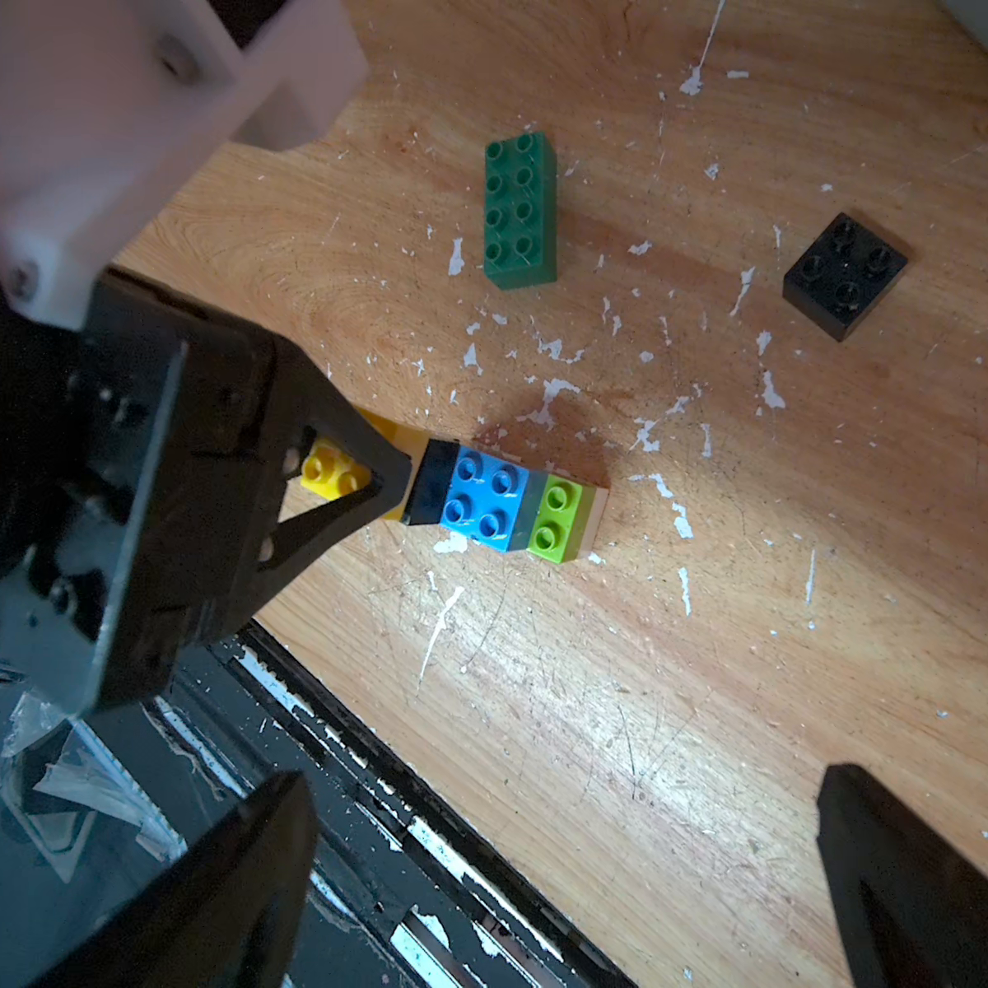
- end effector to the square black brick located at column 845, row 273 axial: 0.165 m
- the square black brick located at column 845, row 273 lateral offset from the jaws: right by 0.107 m
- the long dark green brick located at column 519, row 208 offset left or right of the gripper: left by 0.024 m
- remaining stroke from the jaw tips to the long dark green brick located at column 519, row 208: 0.230 m
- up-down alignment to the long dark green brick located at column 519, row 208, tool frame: up by 0.078 m
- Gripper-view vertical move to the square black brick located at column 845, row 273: up
